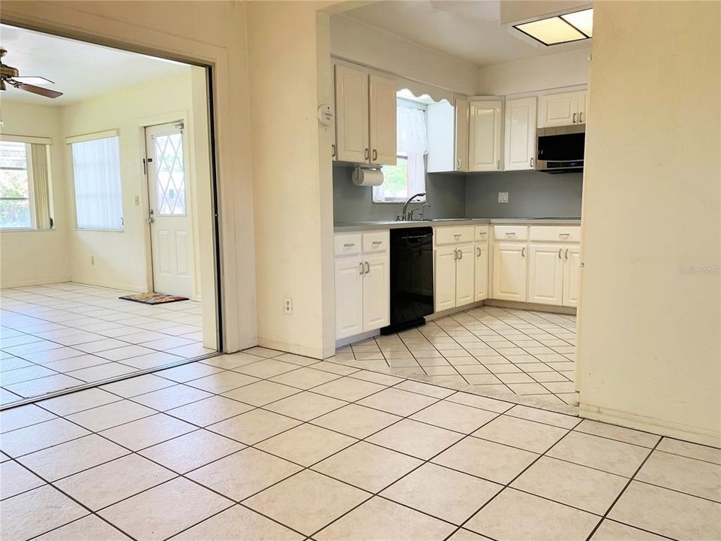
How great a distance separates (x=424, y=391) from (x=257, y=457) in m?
1.11

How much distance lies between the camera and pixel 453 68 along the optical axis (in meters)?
5.50

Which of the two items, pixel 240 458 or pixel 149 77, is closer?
pixel 240 458

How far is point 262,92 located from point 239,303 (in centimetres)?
147

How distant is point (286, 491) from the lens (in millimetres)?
1918

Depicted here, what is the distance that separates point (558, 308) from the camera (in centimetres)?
519

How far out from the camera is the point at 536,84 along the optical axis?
5.52 m

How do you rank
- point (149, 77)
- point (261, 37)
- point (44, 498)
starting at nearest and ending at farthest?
point (44, 498), point (261, 37), point (149, 77)

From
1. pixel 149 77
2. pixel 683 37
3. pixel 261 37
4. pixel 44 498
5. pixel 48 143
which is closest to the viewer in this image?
pixel 44 498

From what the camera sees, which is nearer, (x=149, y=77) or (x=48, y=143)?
(x=149, y=77)

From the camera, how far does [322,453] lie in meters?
2.21

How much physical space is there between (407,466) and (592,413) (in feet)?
3.38

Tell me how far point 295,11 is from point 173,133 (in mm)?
3137

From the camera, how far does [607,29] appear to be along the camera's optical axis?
7.79 feet

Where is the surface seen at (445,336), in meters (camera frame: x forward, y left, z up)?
(4.27, -0.67, -0.53)

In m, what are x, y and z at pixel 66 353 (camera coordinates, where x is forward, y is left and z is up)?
(3.84, 2.09, -0.59)

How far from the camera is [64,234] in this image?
25.2ft

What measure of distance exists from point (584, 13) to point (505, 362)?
2.13 metres

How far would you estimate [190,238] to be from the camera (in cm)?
602

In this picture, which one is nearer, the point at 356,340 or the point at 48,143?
the point at 356,340

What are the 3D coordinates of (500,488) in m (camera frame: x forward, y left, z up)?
(1.93, -0.50, -0.78)

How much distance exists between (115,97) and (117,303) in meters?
2.64

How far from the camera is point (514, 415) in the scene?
2.61 meters
